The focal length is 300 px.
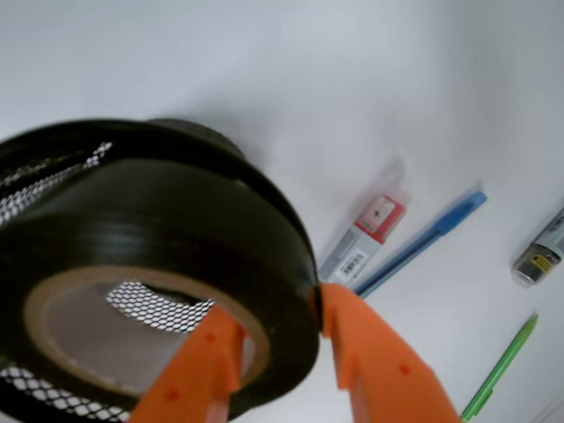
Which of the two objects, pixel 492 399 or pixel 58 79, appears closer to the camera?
pixel 58 79

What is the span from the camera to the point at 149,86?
14.7 centimetres

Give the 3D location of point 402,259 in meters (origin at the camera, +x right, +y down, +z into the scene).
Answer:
(0.080, 0.031, 0.218)

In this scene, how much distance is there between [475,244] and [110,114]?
26.0cm

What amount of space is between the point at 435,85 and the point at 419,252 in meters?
0.111

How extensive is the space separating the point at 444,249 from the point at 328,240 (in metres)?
0.098

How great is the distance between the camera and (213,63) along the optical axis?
0.151 m

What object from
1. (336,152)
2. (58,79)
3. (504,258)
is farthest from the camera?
(504,258)

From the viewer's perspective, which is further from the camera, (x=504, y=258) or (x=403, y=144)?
(x=504, y=258)

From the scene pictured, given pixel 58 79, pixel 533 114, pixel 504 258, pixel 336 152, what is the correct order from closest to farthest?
pixel 58 79
pixel 336 152
pixel 533 114
pixel 504 258

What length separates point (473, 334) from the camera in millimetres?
274

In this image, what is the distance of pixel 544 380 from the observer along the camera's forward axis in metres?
0.336

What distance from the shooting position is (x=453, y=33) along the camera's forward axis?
0.178 meters

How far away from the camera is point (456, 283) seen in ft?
0.807

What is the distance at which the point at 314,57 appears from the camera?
0.162 metres

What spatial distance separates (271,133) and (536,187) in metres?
0.213

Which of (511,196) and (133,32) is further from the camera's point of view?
(511,196)

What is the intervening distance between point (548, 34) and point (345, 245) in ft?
0.639

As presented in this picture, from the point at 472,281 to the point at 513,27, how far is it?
18.5cm

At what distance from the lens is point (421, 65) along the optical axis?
0.588ft

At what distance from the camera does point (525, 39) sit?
19.1 cm

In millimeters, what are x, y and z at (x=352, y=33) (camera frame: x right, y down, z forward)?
(33, -100, 163)

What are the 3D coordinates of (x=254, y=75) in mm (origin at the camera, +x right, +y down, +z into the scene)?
(-20, -74, 157)
